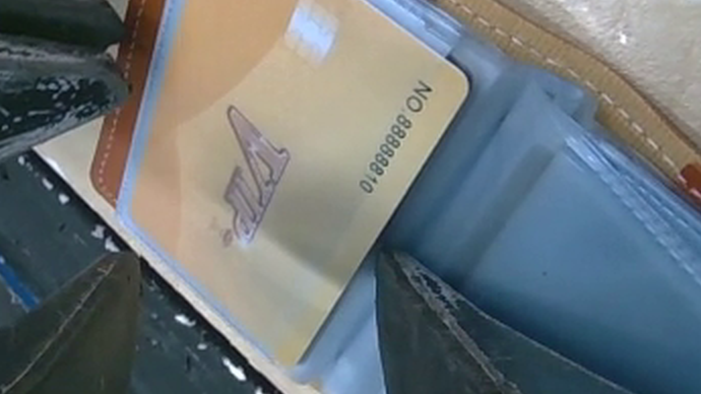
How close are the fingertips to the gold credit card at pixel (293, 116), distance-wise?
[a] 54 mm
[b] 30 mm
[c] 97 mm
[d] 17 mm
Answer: b
